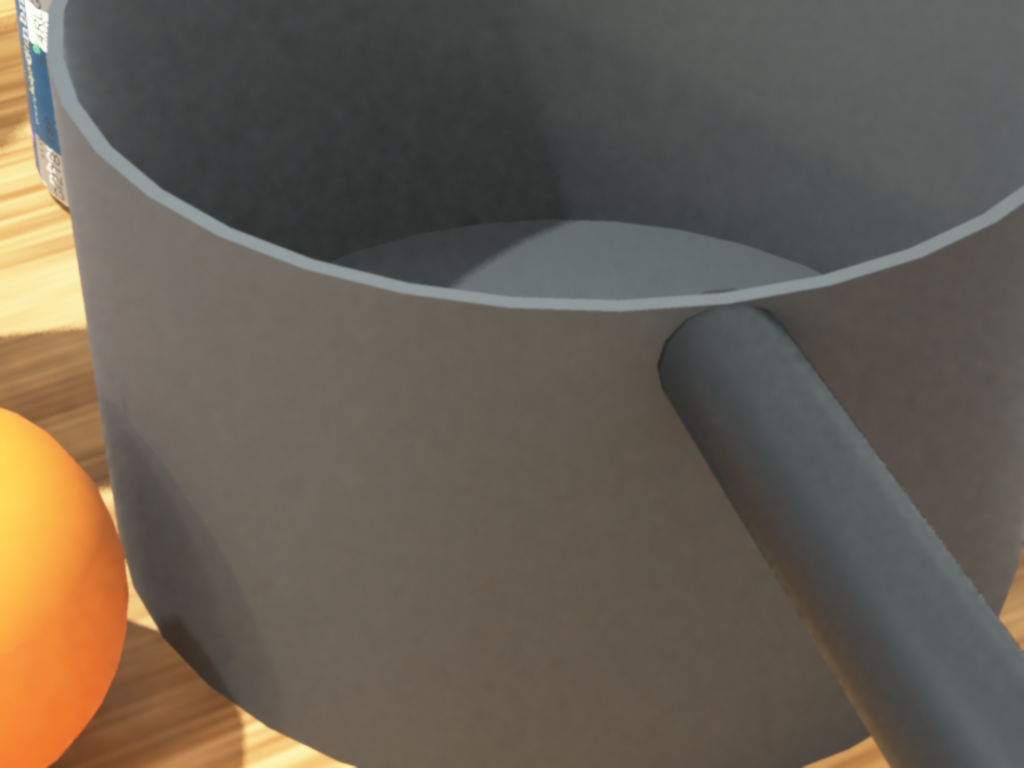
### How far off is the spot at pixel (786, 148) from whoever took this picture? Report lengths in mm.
591

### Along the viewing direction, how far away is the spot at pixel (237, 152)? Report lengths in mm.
569

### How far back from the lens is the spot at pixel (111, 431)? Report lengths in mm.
493

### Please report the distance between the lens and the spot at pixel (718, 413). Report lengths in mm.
379

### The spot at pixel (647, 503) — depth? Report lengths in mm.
426

